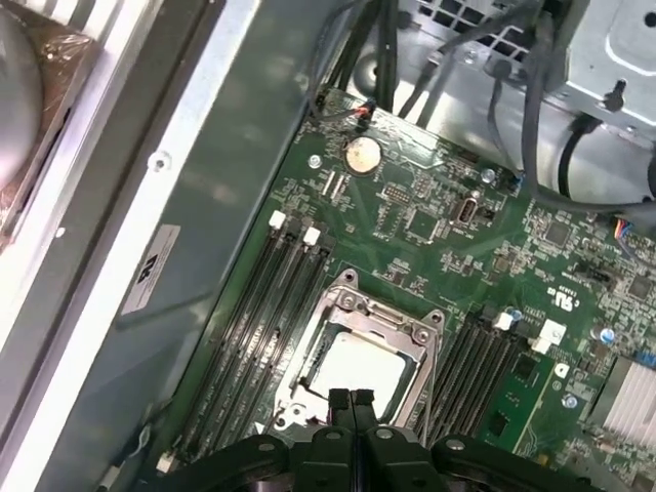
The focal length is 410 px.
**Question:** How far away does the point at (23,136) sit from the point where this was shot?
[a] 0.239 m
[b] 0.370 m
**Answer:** a

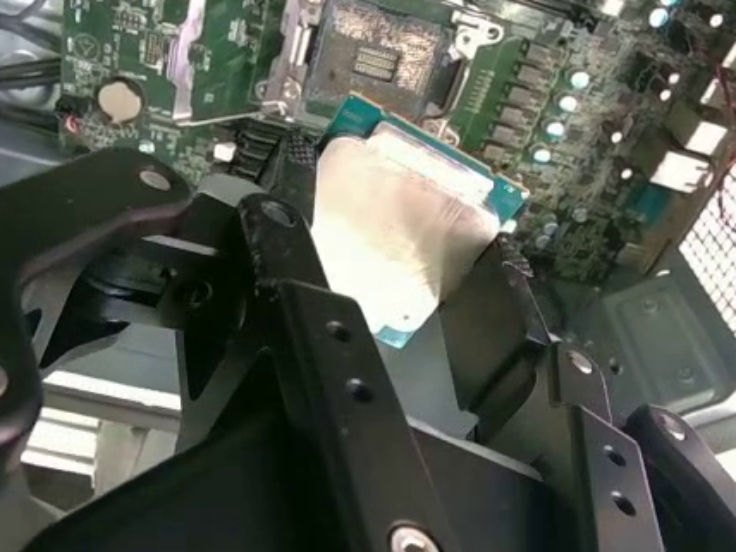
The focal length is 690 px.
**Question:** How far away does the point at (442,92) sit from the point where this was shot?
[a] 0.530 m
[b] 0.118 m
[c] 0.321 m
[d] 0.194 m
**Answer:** c

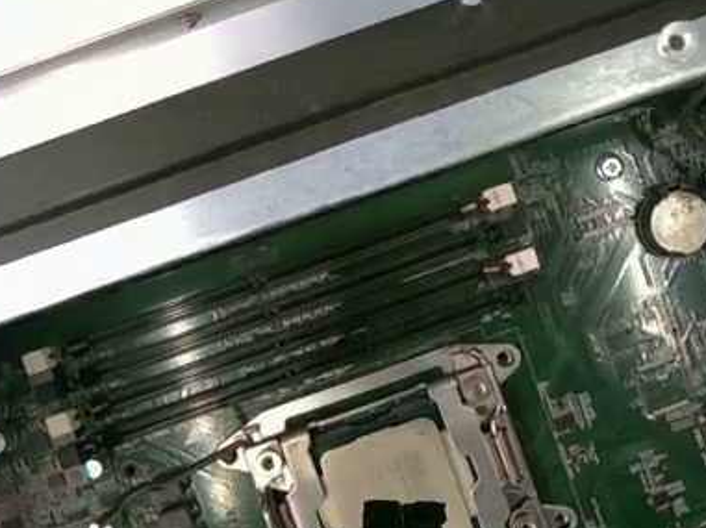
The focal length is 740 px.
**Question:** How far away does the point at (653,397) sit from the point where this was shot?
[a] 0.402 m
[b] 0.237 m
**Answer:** b

